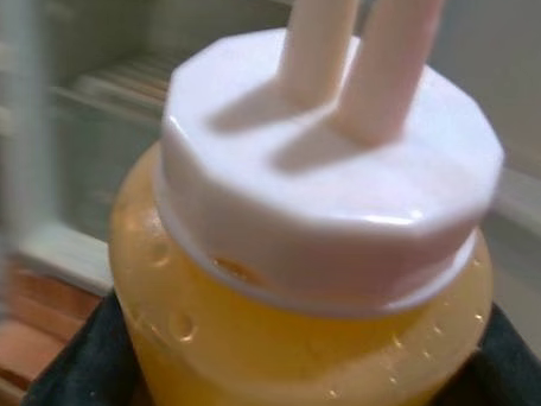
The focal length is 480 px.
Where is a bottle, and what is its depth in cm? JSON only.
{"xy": [300, 258], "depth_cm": 5.4}
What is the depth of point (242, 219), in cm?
5.4
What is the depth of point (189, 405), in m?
0.062
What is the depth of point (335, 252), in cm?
5.4
